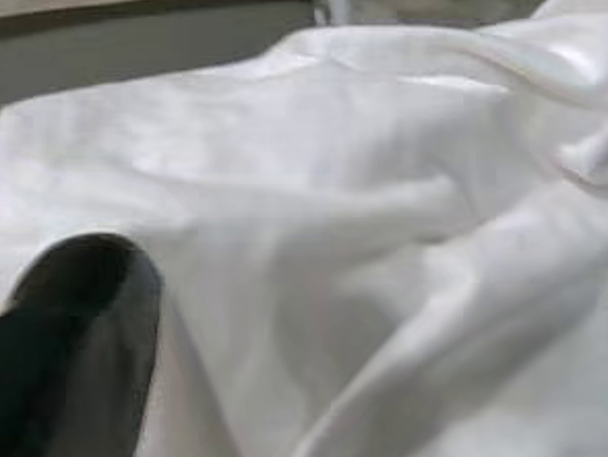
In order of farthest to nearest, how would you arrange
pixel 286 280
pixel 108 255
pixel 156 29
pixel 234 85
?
pixel 156 29
pixel 234 85
pixel 286 280
pixel 108 255

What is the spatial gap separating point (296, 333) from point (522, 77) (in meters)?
0.093

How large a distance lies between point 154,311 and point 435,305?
87 millimetres

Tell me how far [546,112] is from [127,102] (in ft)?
0.347

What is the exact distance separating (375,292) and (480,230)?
31mm

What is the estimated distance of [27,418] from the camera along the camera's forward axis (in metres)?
0.065

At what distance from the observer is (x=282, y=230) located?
0.169 m

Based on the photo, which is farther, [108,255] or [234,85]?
[234,85]

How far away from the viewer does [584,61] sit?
0.218 meters

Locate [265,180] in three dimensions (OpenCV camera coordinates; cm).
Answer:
(-0.8, -1.0, 17.5)

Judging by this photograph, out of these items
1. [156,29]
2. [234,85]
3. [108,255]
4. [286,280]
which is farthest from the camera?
[156,29]

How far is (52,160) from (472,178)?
0.096 meters

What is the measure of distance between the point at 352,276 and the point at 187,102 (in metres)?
0.062

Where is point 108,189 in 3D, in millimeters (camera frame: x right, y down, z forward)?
(-40, -8, 170)

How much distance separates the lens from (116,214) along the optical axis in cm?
16.3

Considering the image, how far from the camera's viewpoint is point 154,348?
10.3 cm

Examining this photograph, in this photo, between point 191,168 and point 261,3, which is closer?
point 191,168

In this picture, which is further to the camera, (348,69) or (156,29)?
(156,29)

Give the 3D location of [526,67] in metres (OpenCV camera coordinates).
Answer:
(0.057, -0.041, 0.212)

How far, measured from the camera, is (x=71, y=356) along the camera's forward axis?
0.073 metres

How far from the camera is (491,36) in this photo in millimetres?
223

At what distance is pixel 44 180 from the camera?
0.175m

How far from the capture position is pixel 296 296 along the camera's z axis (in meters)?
0.172
